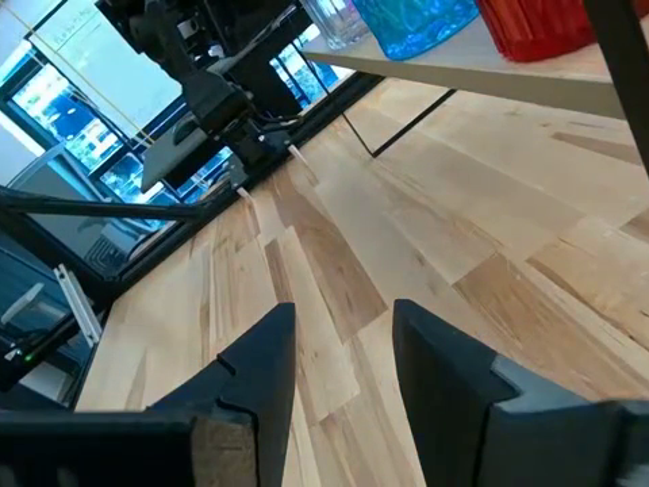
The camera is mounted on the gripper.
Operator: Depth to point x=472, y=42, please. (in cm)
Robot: Close to 18.3 centimetres.
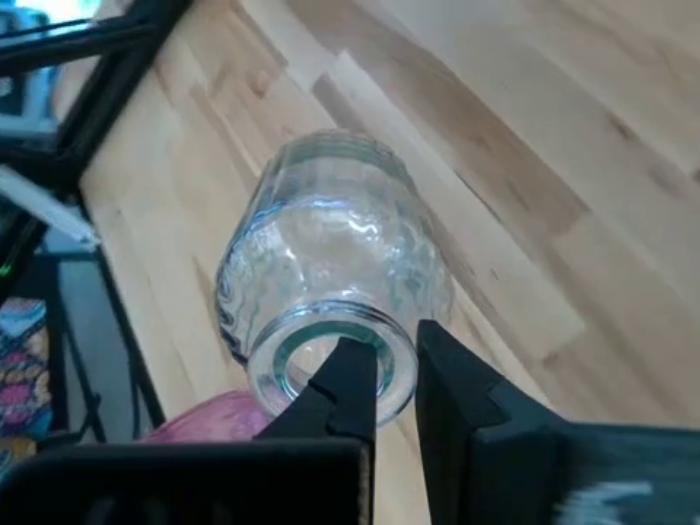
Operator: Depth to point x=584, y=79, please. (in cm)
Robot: Close to 28.1 centimetres.
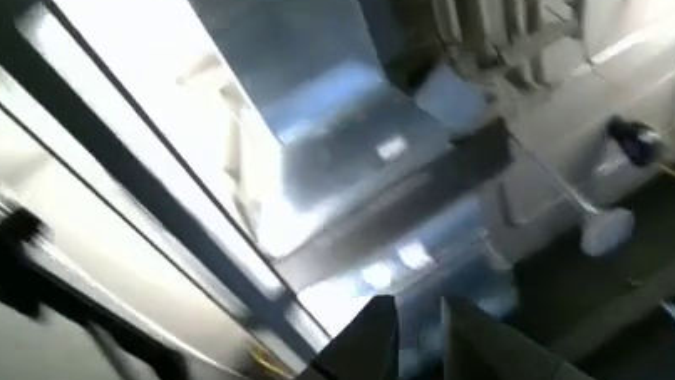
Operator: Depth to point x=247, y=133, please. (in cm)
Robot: Close to 186.7 centimetres.
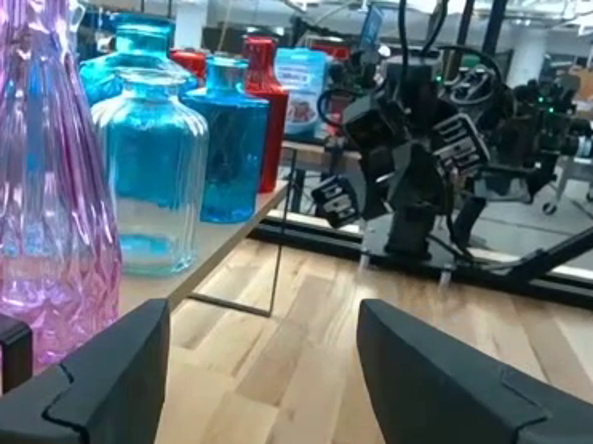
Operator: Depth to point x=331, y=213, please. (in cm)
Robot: Close to 61.4 centimetres.
